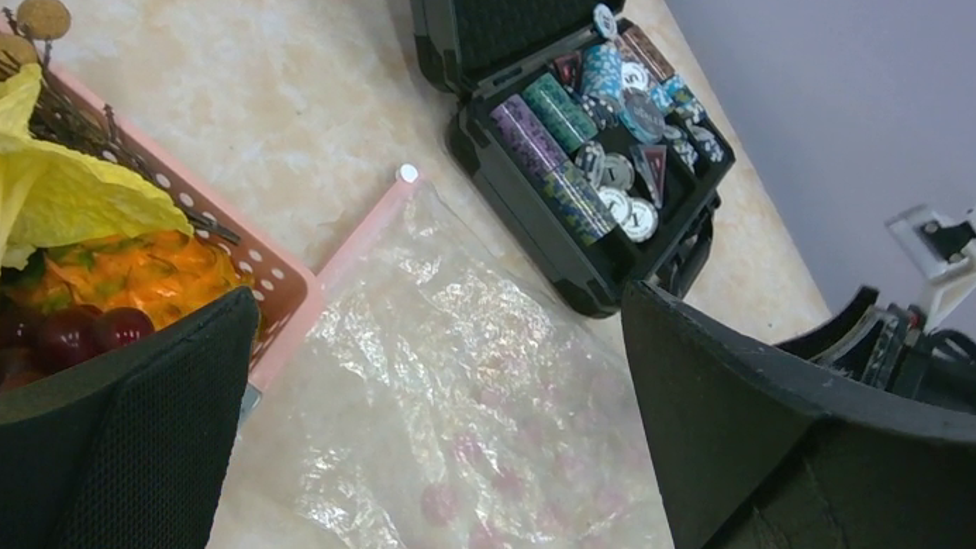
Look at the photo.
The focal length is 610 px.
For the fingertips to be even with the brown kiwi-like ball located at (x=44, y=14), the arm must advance 17.5cm.
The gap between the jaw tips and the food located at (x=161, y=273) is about 16.3cm.
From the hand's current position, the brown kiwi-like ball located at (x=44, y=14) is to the left.
